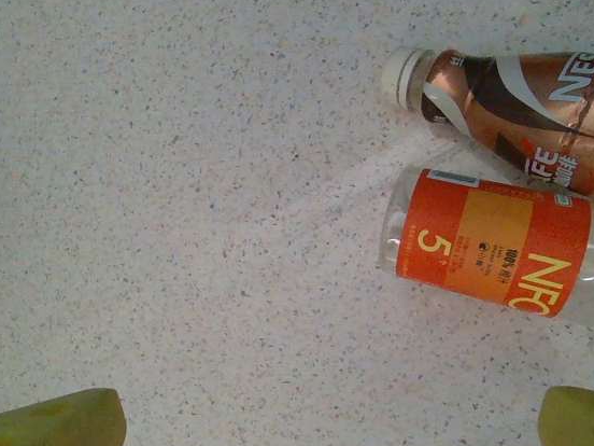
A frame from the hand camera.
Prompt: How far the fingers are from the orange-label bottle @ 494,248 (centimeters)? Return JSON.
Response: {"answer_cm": 12.1}

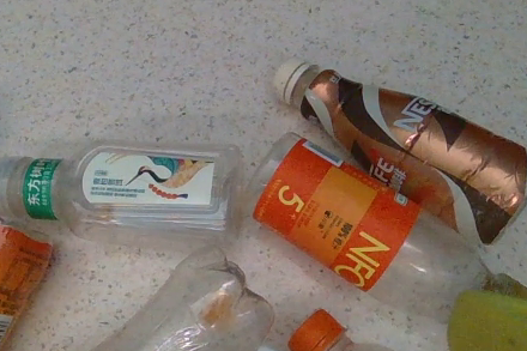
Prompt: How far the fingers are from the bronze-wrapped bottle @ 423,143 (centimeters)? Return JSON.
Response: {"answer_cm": 20.5}

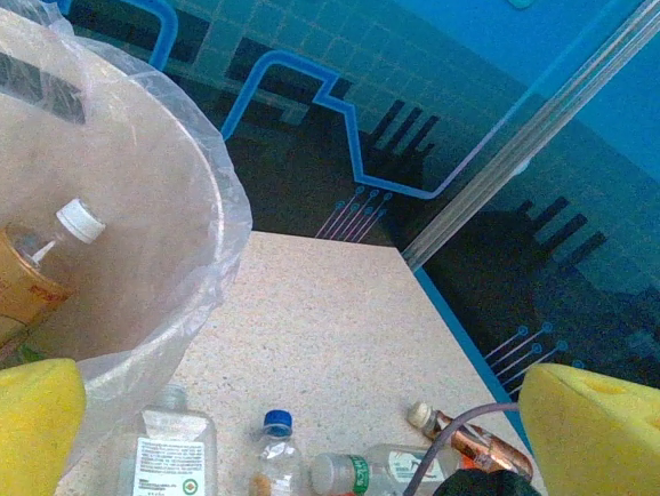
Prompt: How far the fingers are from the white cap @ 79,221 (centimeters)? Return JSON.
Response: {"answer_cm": 26.0}

